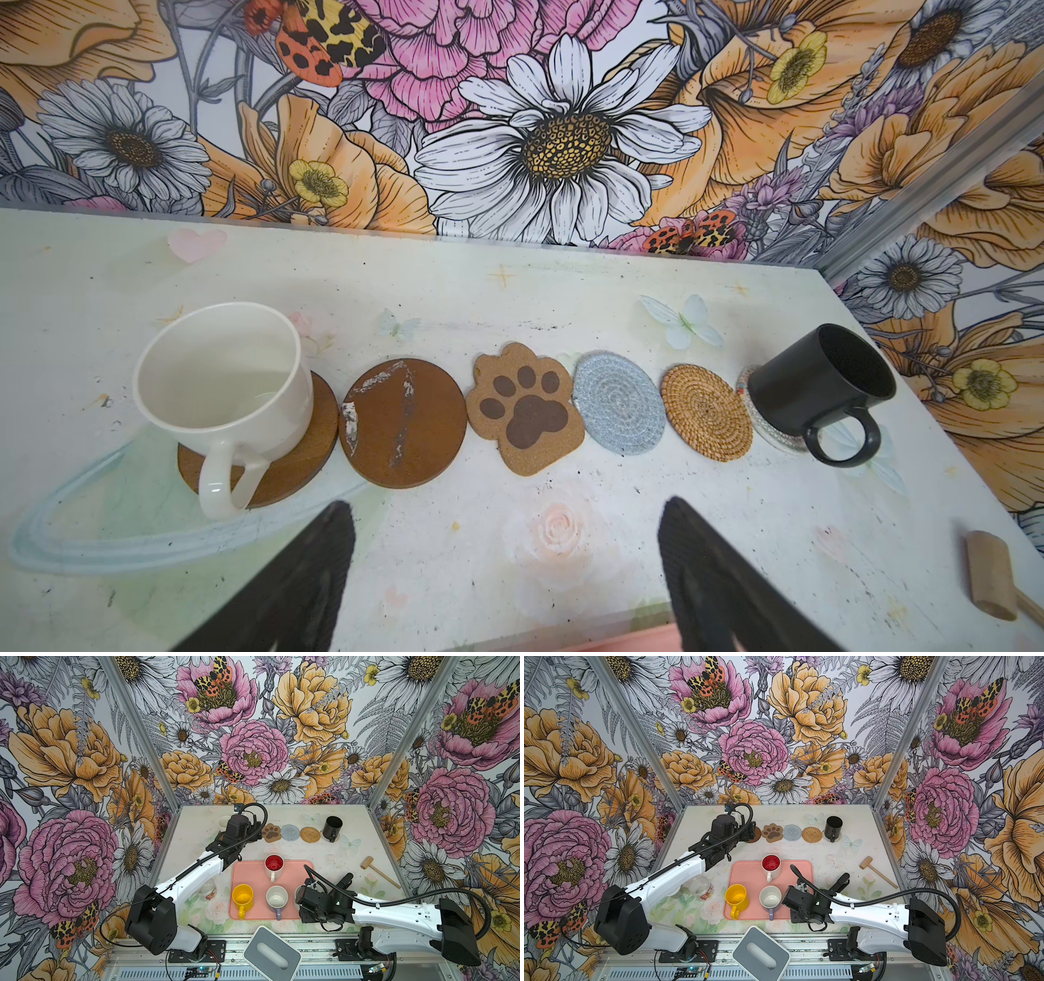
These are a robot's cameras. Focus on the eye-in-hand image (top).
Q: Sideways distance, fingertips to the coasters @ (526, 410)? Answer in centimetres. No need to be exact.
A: 2 centimetres right
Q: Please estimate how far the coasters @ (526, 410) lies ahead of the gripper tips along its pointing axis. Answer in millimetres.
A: 222 millimetres
